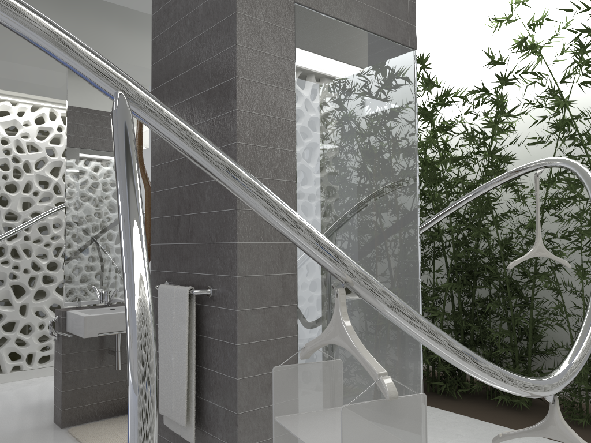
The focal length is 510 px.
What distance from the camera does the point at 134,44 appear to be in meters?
6.26

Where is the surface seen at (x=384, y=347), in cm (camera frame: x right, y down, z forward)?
(45, 63, 257)

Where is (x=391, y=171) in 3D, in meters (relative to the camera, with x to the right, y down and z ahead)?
(0.50, -0.26, 2.66)

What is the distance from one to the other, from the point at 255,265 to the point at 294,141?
57 centimetres

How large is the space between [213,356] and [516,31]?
4980 mm

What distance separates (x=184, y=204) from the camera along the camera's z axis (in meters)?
2.36

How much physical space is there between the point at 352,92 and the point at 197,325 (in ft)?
4.33

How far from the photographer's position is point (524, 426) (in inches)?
167

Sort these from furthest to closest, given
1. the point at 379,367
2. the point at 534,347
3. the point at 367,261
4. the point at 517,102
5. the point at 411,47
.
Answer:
1. the point at 517,102
2. the point at 534,347
3. the point at 411,47
4. the point at 367,261
5. the point at 379,367

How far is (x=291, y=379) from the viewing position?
1.32 metres

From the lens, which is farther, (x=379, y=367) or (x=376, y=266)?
(x=376, y=266)

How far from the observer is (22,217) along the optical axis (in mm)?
5748

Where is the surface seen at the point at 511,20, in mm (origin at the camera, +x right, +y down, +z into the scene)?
(2062, -1919, 4883)

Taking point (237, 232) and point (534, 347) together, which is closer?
point (237, 232)

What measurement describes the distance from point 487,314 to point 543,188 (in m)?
1.40

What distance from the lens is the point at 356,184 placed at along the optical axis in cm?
249

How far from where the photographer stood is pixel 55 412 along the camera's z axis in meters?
3.83

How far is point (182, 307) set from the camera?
217cm

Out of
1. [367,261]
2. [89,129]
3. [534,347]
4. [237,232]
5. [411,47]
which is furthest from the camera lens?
[534,347]

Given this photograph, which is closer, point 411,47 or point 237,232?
point 237,232

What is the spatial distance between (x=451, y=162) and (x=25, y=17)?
423 centimetres

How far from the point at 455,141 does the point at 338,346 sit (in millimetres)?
4253

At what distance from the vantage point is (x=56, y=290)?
703 centimetres
